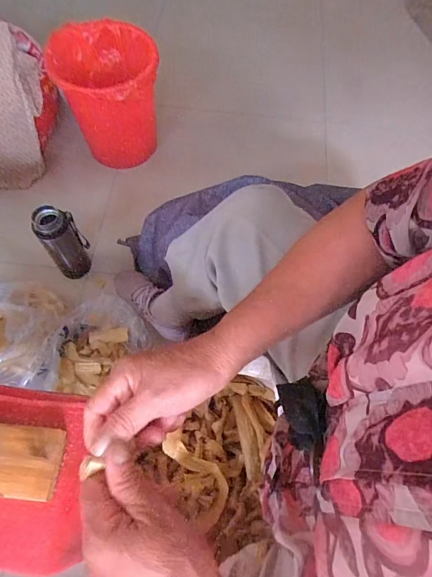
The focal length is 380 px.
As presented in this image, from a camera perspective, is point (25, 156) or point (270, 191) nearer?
point (270, 191)

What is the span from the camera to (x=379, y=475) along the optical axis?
0.681 feet

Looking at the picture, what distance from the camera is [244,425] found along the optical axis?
58.6 centimetres

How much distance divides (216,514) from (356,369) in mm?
379

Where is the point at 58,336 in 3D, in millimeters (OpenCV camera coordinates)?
(-293, 89, 705)

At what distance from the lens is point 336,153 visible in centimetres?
169.5

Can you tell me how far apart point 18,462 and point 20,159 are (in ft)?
2.64

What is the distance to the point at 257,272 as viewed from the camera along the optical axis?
0.48 m

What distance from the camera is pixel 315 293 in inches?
12.74

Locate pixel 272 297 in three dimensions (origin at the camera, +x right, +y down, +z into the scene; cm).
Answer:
(4.7, 0.8, 31.3)

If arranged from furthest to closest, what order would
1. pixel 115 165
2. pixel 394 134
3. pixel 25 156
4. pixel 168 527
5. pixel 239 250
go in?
1. pixel 394 134
2. pixel 115 165
3. pixel 25 156
4. pixel 239 250
5. pixel 168 527

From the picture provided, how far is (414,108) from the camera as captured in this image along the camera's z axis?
1.43 m

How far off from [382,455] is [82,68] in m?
1.07

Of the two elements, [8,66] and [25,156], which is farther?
[25,156]

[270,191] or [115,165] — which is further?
[115,165]

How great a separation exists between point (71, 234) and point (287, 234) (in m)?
0.51

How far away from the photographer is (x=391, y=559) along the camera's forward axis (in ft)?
0.59

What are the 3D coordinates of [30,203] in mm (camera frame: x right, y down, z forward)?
(-472, -215, 963)

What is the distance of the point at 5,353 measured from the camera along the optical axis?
2.321 feet

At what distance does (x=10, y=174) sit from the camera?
36.93 inches

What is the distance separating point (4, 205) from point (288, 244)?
0.81 meters

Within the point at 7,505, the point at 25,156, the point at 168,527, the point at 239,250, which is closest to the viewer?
the point at 168,527

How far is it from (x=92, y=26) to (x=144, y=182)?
0.38 metres
